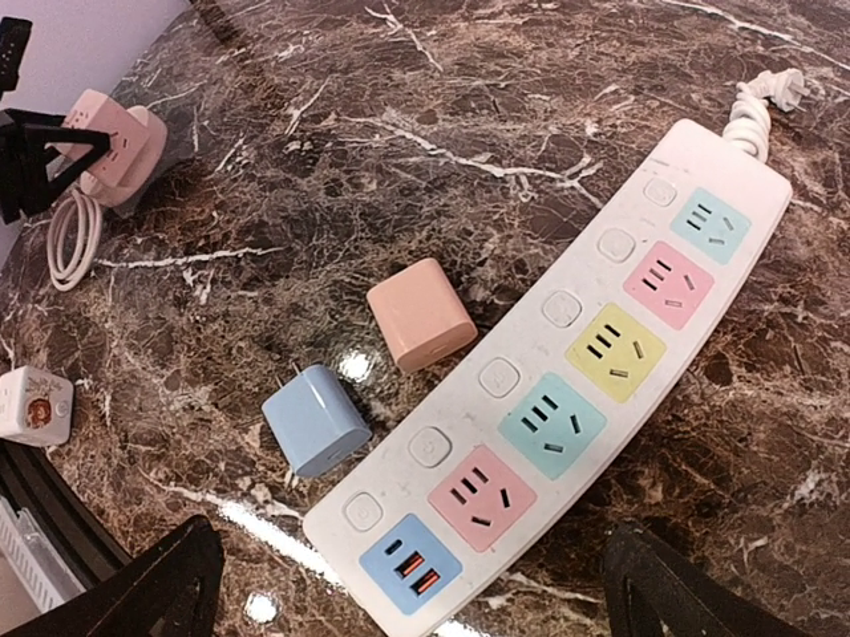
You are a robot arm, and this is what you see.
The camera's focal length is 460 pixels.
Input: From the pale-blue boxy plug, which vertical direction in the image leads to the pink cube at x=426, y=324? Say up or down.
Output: up
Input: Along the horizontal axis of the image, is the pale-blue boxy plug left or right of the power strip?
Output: left
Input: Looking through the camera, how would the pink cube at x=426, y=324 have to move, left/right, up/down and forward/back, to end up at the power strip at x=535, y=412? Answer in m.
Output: 0.044 to the right, 0.036 down and 0.034 back
